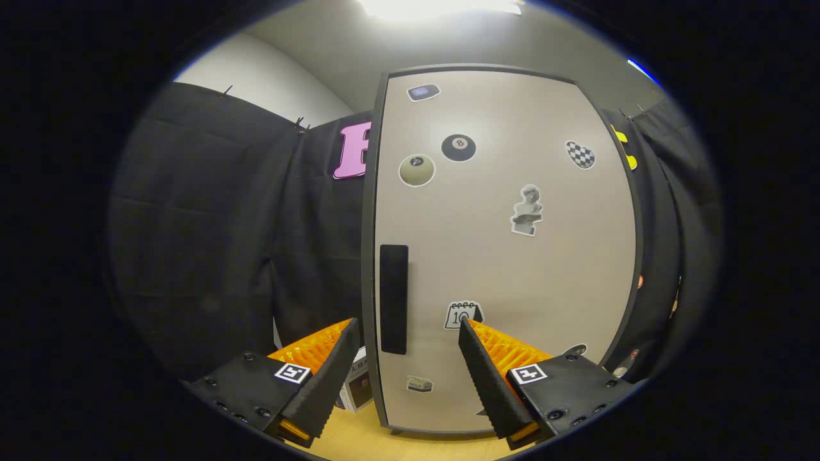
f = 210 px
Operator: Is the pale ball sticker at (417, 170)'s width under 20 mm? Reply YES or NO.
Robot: NO
